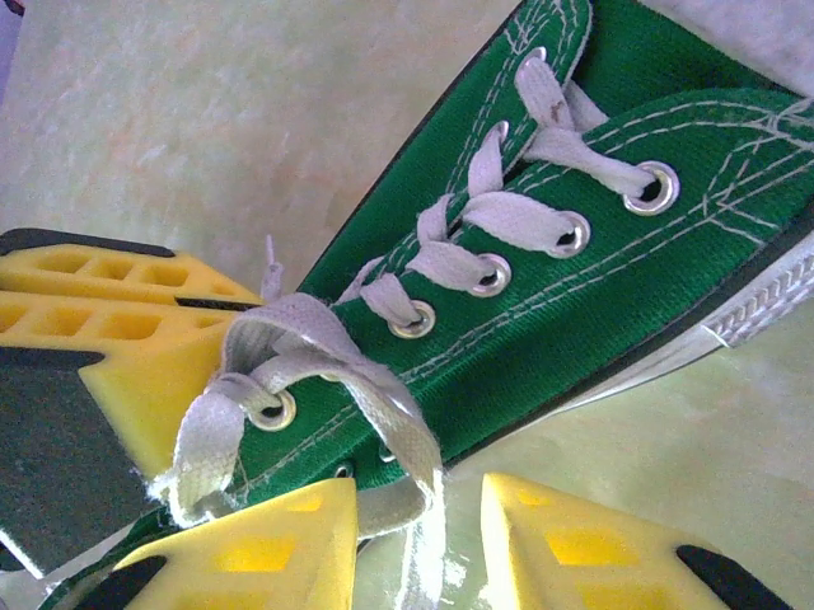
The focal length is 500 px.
Relative to the end effector, the top eyelet at <663, 172> falls on the right.
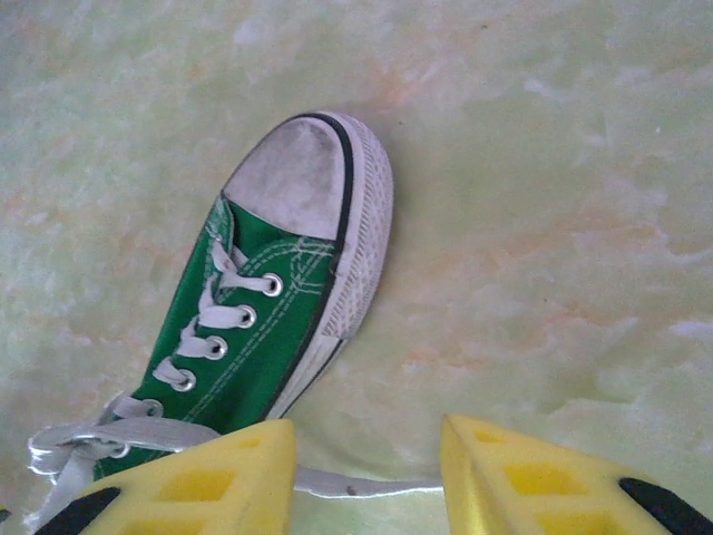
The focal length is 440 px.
Relative to the end effector, the green sneaker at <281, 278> falls on the left.
